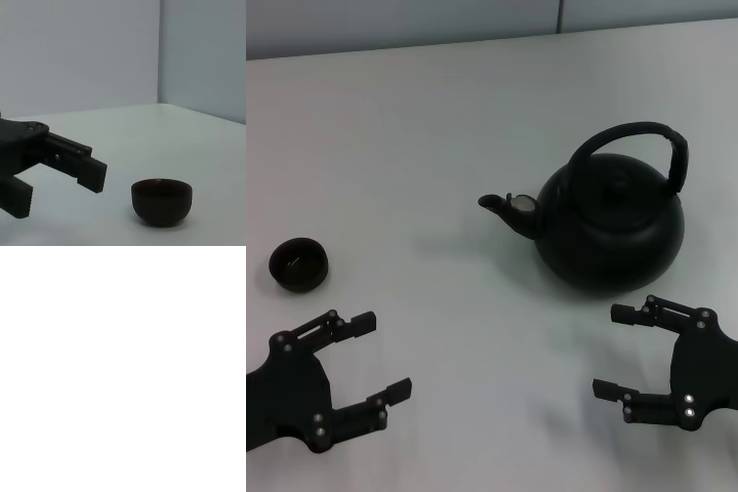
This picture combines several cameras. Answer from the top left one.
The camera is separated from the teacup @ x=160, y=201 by 44.6 cm.
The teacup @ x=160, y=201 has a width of 4.8 cm.
